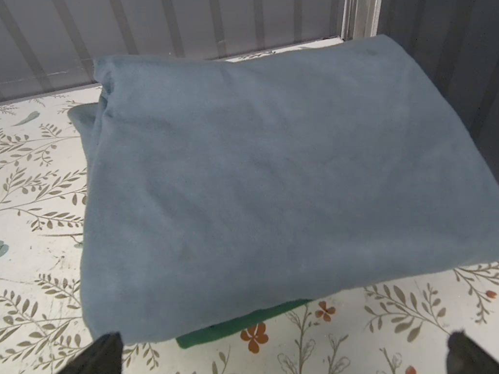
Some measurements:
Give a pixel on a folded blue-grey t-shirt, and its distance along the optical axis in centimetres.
<278, 184>, 19.9cm
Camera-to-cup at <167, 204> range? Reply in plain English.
I'd need a view that shows the cup, and this one doesn't.
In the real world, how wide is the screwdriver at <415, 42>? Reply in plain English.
I can't spot any screwdriver.
